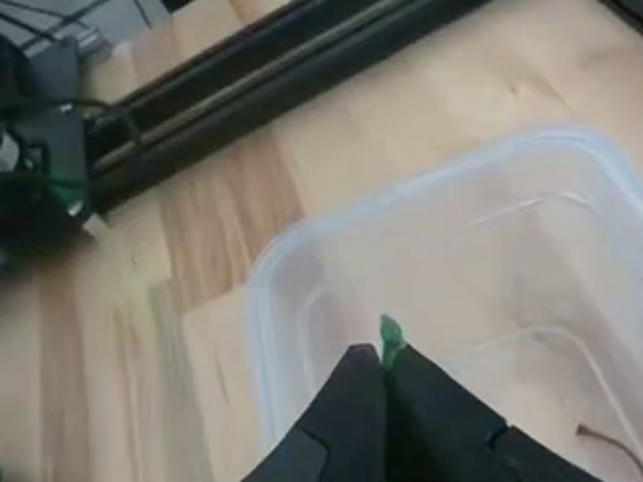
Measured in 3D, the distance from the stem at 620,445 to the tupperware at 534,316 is 5.7 cm.
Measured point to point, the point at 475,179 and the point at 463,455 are 16.0 cm apart.
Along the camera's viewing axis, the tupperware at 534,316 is 25.3 cm out.
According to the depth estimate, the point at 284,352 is 19.2 cm from the camera.
